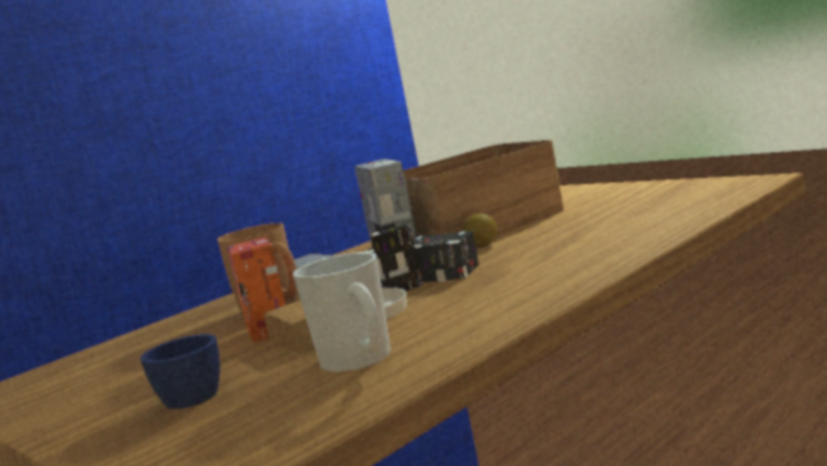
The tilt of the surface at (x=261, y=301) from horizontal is 90°.
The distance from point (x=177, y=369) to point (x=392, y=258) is 12 in.
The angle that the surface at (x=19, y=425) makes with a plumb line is 90°.
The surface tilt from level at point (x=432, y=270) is 90°.
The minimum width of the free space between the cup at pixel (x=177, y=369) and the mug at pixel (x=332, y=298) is 3 in.
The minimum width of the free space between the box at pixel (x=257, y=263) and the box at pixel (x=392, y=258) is 4 in.
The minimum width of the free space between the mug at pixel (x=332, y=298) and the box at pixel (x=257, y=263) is 4 in.
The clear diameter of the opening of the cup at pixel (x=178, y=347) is 2 in.
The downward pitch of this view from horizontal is 11°.
